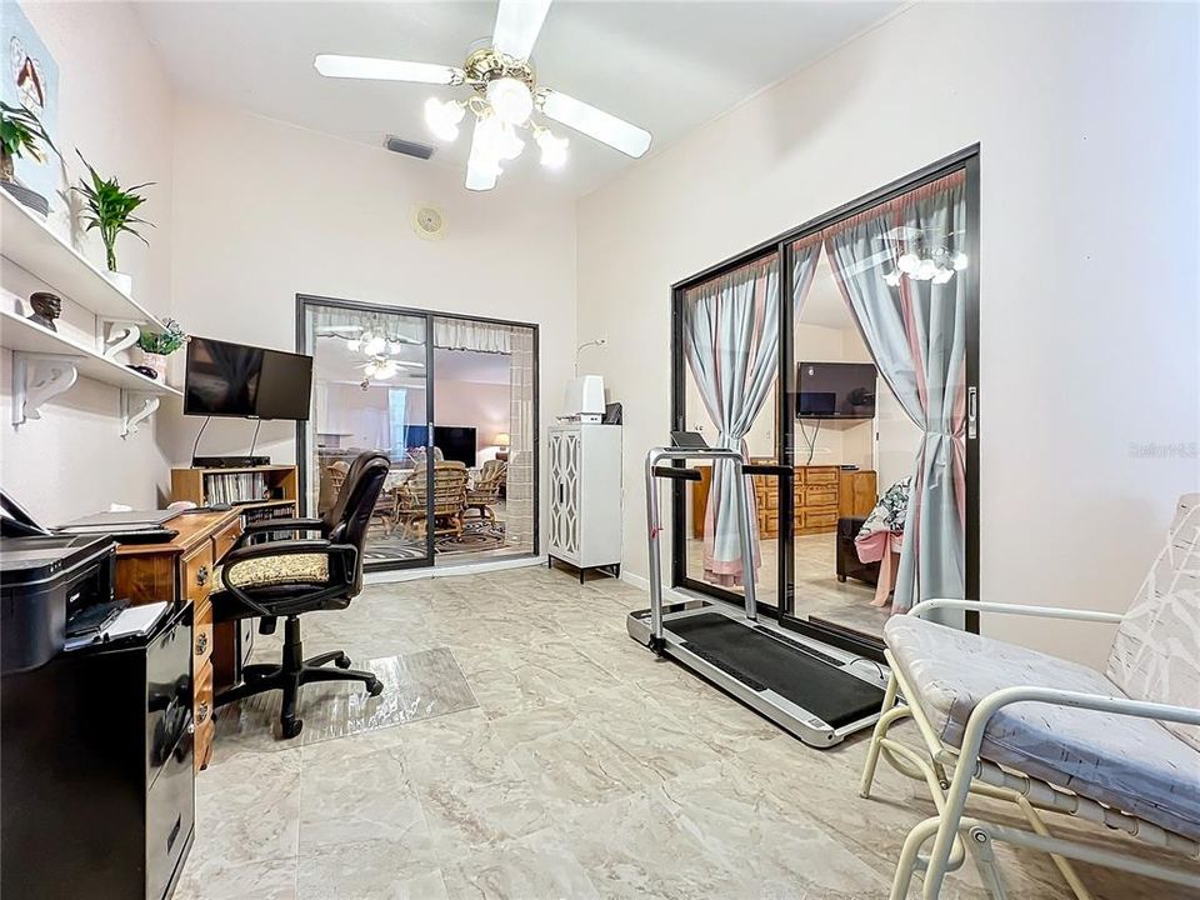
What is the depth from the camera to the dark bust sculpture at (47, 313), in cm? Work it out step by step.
Opposite edges: (48, 292), (48, 329)
Actual size across the line of sight ≈ 11.2 cm
Size in the image = 329 - 292 = 37 px
Focal length ≈ 520 px
Depth = focal length × actual size / size in the image = 520 × 11.2 / 37 = 157.4 cm
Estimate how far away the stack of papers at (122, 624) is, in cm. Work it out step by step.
Opposite edges: (63, 650), (169, 606)
Actual size across the line of sight ≈ 27.5 cm
Size in the image = √((169 - 63)² + (650 - 606)²) = 115 px
Depth = focal length × actual size / size in the image = 520 × 27.5 / 115 = 124.3 cm
